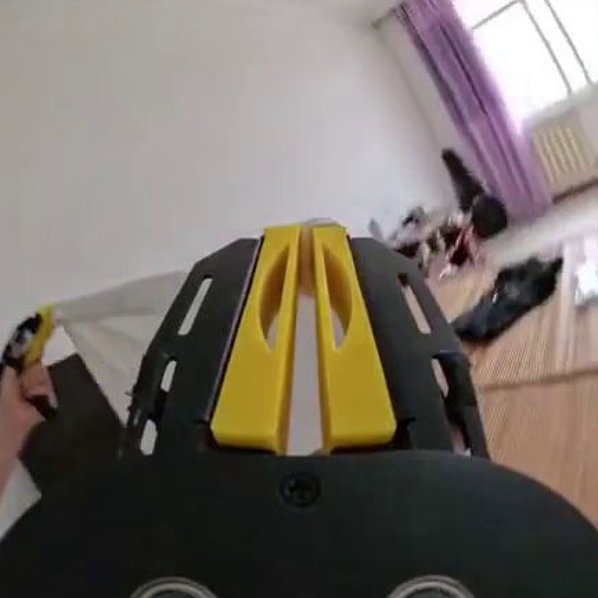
What's the depth to the dark garment at <504, 299>? Give it in cm. A rough figure will do. Don't use digits. one hundred forty-nine centimetres
what is distance of the point at <108, 260> to the camera
Give it in cm. A rough figure will do. Don't use digits. one hundred eighty-one centimetres
Which is closer: the point at <472, 0>, the point at <144, 213>? the point at <144, 213>
Range to the point at <320, 3>? Give it in cm. A rough figure will do. Don't use digits. two hundred ninety-four centimetres
Tell which is farther away: the point at <356, 39> or the point at <112, 97>. the point at <356, 39>
Please verify whether the lens is less than 300 centimetres from the point at <28, 241>. Yes or no? yes
